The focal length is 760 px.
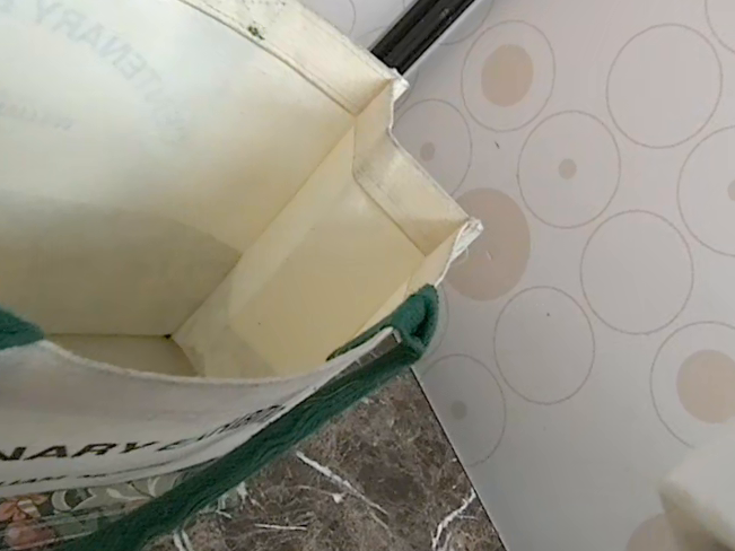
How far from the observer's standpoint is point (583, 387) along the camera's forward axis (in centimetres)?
68.2

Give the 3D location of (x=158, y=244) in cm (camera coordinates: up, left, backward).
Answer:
(1.8, 11.5, -46.0)

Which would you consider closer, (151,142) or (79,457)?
(79,457)

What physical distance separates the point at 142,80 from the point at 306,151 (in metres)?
0.086

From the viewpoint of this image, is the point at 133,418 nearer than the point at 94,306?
Yes

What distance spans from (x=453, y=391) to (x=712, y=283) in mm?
277

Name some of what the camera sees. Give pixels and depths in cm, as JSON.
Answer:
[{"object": "tote bag", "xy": [6, 82], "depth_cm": 35.9}]

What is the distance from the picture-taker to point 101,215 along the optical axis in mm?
431

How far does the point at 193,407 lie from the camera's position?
8.94 inches

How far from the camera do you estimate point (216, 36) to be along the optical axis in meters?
0.386

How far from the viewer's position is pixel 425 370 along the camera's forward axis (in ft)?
2.569

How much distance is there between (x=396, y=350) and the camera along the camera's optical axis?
29.2 centimetres

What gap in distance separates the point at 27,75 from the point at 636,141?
484mm

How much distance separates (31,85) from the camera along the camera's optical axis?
1.201 feet

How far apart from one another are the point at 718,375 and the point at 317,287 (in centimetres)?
39.0

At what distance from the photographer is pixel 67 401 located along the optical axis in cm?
19.6

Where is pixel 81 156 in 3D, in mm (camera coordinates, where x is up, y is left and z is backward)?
(57, 138, -402)
